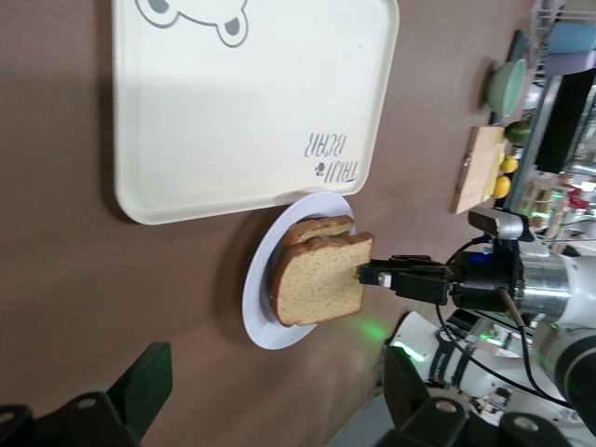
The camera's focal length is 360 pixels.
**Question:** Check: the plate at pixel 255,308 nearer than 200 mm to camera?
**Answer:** nope

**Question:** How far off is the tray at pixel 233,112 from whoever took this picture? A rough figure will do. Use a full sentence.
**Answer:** The tray at pixel 233,112 lies at roughly 345 mm from the camera.

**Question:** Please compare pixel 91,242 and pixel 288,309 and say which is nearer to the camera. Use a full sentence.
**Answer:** Weighing pixel 91,242 against pixel 288,309 for camera distance, the nearer is pixel 91,242.

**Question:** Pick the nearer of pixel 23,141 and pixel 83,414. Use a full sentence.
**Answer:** Of pixel 23,141 and pixel 83,414, the one in front from the camera's view is pixel 83,414.

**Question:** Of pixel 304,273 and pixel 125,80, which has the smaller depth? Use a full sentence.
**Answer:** In the depth comparison of pixel 304,273 and pixel 125,80, the closer one is pixel 125,80.

